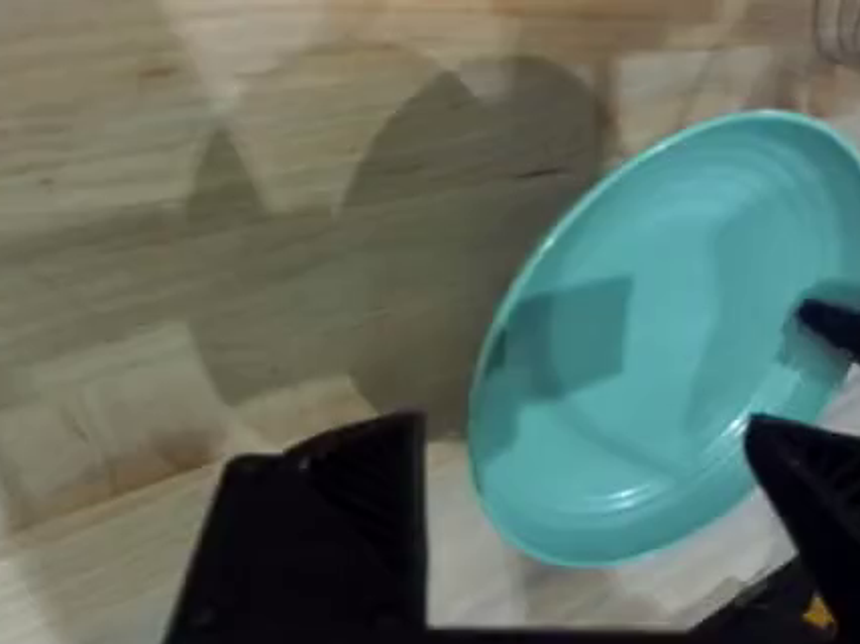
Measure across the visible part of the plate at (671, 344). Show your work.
True span: about 16.8 cm
Edges: (497, 525), (848, 146)
Span in the image = sqrt((848 - 497)^2 + (525 - 146)^2) = 517 px
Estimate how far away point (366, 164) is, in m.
0.293
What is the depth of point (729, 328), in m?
0.291
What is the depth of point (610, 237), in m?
0.248
